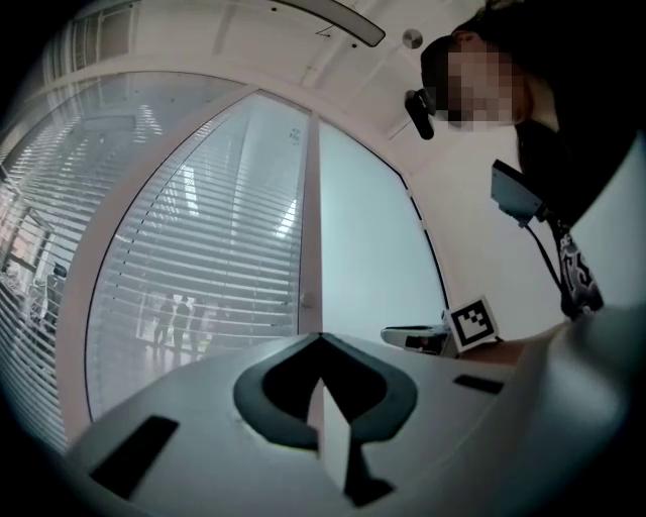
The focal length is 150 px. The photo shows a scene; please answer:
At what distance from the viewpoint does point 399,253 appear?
657 millimetres

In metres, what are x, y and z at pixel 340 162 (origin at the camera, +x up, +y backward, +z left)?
(0.495, -0.703, -0.088)

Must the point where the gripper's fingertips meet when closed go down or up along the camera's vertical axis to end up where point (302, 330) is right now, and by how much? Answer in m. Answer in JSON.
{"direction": "down", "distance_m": 0.089}

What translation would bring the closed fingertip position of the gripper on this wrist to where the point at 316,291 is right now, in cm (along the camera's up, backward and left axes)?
(-1.9, -22.0, 2.3)

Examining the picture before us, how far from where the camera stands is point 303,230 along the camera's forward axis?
1.235 feet

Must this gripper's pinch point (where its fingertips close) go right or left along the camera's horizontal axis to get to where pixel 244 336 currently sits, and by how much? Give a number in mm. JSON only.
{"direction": "left", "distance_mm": 145}

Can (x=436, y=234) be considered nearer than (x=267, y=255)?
No

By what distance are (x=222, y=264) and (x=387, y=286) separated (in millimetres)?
505

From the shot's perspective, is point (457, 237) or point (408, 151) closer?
point (457, 237)

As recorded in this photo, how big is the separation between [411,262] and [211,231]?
0.794 m

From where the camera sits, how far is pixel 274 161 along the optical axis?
0.430 m

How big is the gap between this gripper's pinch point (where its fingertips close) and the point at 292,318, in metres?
0.200

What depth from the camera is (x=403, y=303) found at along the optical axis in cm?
53.9

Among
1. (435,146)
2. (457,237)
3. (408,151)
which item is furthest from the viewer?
(408,151)

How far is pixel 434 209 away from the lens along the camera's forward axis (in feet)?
3.916

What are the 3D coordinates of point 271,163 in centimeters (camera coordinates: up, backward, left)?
(30.1, -42.1, 16.5)

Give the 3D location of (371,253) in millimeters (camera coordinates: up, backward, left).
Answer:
(16, -540, -177)

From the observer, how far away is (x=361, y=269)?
0.482 metres

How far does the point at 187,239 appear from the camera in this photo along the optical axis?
0.232 m

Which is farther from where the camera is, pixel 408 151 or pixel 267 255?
pixel 408 151

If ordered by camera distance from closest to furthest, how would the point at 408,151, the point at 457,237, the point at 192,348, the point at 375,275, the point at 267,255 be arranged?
the point at 192,348 → the point at 267,255 → the point at 375,275 → the point at 457,237 → the point at 408,151

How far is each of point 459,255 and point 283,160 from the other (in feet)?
4.351

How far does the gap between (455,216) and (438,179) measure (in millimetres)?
467

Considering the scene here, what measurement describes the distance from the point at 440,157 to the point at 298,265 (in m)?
1.883

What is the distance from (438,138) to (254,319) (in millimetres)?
2266

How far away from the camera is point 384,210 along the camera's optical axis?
738 mm

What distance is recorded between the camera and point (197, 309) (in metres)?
0.205
